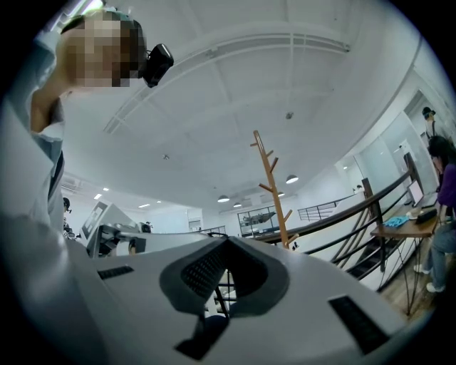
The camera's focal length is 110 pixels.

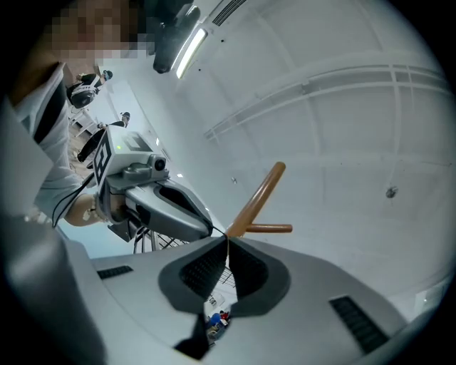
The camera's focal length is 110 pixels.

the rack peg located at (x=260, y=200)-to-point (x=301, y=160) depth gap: 1.75 m
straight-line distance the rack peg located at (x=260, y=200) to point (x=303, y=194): 2.83 m
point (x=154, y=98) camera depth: 2.41 m
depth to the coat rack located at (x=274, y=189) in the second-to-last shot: 0.54 m
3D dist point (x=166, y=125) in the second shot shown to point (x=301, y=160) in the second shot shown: 3.74 m
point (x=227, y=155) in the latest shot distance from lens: 3.37 m
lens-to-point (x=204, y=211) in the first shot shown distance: 6.13 m
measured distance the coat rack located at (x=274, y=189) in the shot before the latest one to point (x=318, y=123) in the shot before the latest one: 3.79 m
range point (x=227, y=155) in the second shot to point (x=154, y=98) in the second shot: 2.99 m
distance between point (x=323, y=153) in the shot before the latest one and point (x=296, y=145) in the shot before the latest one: 1.06 m
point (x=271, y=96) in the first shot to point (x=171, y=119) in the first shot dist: 2.44 m
